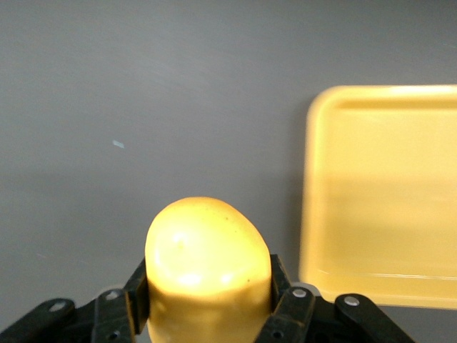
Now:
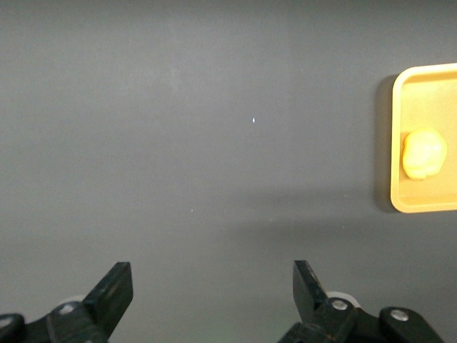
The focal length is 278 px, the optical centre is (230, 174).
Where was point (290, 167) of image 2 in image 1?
hidden
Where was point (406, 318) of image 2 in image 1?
on the gripper
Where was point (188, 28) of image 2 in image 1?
out of view
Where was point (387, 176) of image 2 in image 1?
[304, 237]
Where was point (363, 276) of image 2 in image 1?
out of view
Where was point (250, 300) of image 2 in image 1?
out of view
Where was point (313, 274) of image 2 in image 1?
on the gripper
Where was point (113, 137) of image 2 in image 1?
out of view
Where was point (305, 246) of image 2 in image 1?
hidden
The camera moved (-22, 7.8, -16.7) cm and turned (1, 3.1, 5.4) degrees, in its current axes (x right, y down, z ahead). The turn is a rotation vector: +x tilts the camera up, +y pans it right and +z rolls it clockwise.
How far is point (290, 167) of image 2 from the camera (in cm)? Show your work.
In image 1: hidden, so can't triangulate
Estimated depth ≈ 53.6 cm
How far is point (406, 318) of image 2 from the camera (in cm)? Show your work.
In image 1: it moves with the camera, so can't triangulate
Estimated depth ≈ 9.4 cm
